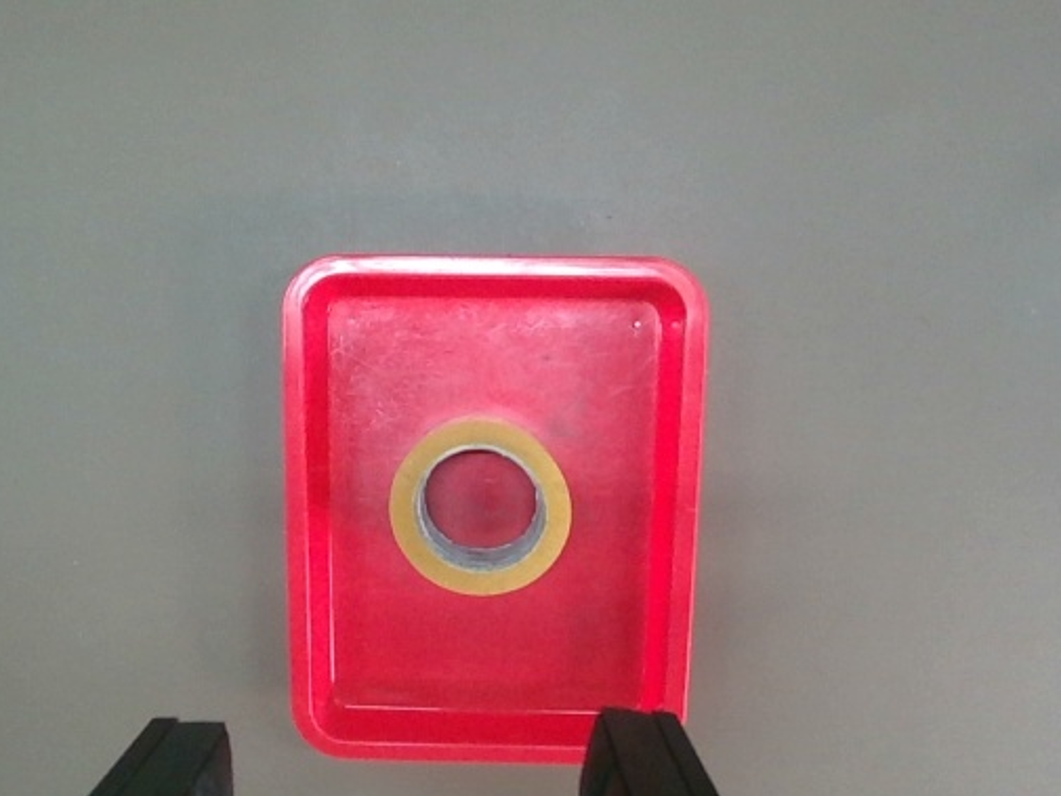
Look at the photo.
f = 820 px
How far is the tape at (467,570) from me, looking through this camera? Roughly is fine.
51 cm

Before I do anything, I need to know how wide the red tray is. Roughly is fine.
26 cm

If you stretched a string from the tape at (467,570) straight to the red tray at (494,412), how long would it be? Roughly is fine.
11 cm

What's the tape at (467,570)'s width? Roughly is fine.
11 cm

